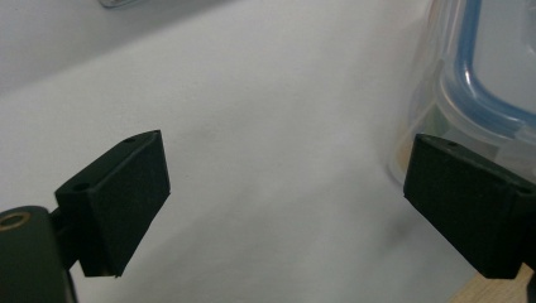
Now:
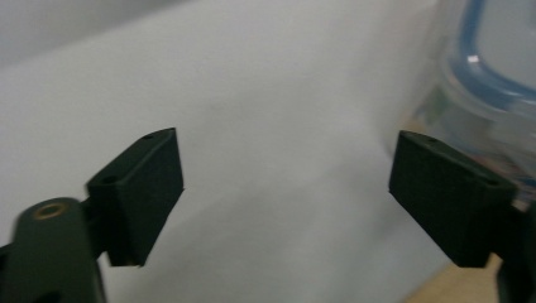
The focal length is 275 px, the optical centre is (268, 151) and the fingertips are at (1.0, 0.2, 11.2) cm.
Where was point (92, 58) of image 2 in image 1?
[77, 88]
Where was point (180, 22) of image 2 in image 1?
[167, 44]
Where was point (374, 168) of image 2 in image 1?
[375, 182]
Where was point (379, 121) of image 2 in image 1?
[377, 138]
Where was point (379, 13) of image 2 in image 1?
[369, 29]
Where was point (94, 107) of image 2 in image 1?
[79, 140]
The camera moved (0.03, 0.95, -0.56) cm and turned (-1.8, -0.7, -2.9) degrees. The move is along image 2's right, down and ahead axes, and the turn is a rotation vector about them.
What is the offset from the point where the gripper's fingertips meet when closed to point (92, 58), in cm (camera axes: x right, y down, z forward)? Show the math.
In image 1: (77, 88)
Lens distortion: small
With the camera's turn undone = (77, 88) rotated by (1.8, 0.7, 2.9) degrees = (84, 70)
Shift in y = 70 - 58 = 12 px
Pixels from centre = 70 - 151 = -81 px
Depth = (focal length · move down - pixels from centre · move ahead) / shift = (275 · 0.95 - (-81) · (-0.56)) / 12 = (261.25 - 45.36) / 12 = 215.89 / 12 = 18.0 cm
Right of the camera = (x - centre x) · depth / focal length = (92 - 268) · 18.0 / 275 = -11.5 cm
Down from the camera = (y - centre y) · depth / focal length = (58 - 151) · 18.0 / 275 = -6.1 cm
From the fingertips = (right, down, depth) - fingertips = (-11.5, -6.1, 18.0) - (1.0, 0.2, 11.2) = (-12.5, -6.3, 6.8) cm
Would the fingertips close on that exact spot? no
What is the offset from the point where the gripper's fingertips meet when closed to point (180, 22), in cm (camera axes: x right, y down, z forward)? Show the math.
In image 1: (167, 44)
Lens distortion: small
With the camera's turn undone = (167, 44) rotated by (1.8, 0.7, 2.9) degrees = (175, 29)
Shift in y = 29 - 22 = 7 px, too small to triangulate
Estimated depth ≈ 18.8 cm
Right of the camera = (x - centre x) · depth / focal length = (180 - 268) · 18.8 / 275 = -6.0 cm
Down from the camera = (y - centre y) · depth / focal length = (22 - 151) · 18.8 / 275 = -8.8 cm
From the fingertips = (right, down, depth) - fingertips = (-6.0, -8.8, 18.8) - (1.0, 0.2, 11.2) = (-7.0, -9.0, 7.6) cm
Would the fingertips close on that exact spot? no
